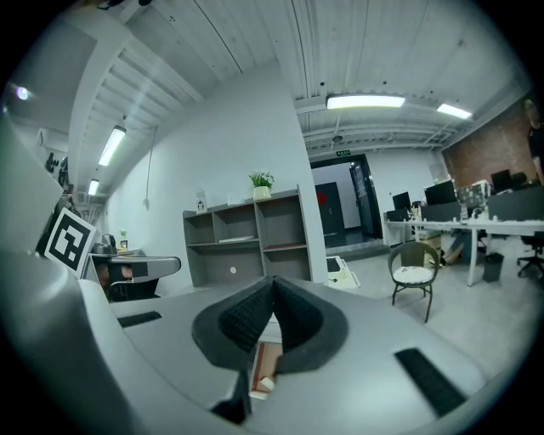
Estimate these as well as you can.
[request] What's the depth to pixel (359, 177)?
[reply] ~291.2 centimetres.
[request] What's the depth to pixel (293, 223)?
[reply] ~74.3 centimetres.
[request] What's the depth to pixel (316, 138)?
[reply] ~218.3 centimetres.
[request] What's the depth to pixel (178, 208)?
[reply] ~100.5 centimetres.
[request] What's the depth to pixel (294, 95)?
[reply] ~138.7 centimetres.
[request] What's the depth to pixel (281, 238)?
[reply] ~75.7 centimetres.
